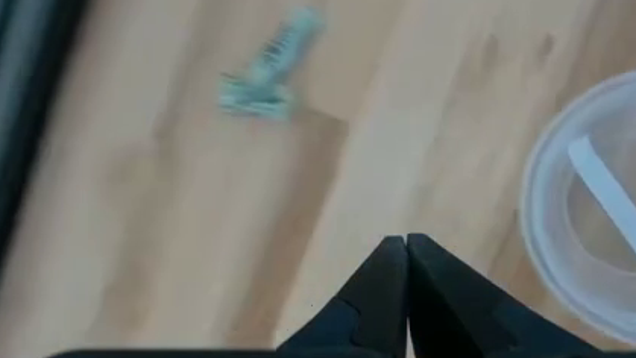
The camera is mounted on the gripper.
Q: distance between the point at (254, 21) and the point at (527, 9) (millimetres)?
163 millimetres
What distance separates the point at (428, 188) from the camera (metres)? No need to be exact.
0.26 metres
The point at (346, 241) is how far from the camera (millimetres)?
282 millimetres
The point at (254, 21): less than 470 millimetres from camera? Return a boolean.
true
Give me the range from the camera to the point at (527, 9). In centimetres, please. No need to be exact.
24 centimetres
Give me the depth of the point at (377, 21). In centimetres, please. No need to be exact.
28 centimetres
